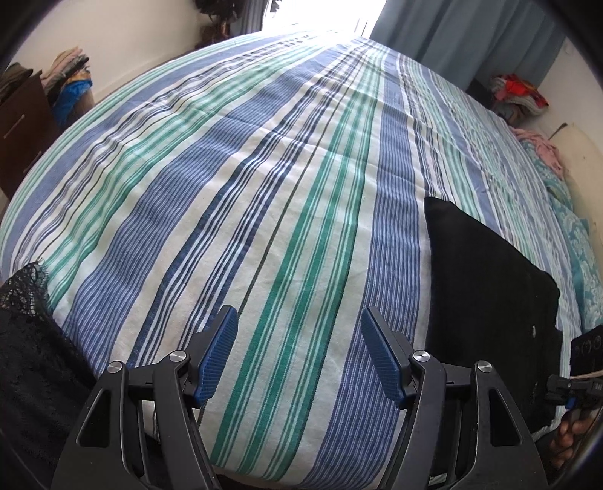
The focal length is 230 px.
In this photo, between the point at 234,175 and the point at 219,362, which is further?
the point at 234,175

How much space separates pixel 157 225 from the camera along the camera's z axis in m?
0.16

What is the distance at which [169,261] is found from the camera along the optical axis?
0.492 ft

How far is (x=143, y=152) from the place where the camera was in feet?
0.64

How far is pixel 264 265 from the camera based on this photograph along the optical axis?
16.6cm

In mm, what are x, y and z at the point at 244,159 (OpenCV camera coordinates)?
(-55, -91, 219)

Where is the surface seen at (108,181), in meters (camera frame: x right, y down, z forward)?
(-0.193, -0.069, 0.170)

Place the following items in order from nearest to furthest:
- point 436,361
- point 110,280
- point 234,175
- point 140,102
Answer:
point 436,361, point 110,280, point 234,175, point 140,102

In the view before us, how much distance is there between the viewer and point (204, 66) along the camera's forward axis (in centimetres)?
33.2

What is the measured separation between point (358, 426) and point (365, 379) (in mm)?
35

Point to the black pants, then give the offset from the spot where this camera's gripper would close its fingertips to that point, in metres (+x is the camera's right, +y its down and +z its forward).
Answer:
[486, 286], offset (0.186, 0.001, 0.043)

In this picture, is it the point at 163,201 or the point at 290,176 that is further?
the point at 290,176

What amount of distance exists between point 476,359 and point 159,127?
0.42 metres

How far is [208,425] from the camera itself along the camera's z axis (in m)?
0.10

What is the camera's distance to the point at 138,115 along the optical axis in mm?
227

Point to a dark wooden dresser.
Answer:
(22,124)

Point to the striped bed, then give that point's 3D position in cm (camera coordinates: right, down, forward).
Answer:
(263, 169), at (-3.4, -7.8, 21.5)

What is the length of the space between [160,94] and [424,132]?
0.48 m

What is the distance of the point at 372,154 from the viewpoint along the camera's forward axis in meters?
0.27

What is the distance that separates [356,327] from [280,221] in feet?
0.33
